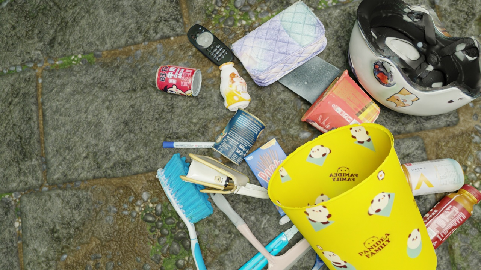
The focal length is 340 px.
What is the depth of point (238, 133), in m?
0.737
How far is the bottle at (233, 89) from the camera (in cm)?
79.8
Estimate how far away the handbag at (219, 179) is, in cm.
72.4
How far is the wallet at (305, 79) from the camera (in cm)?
77.7
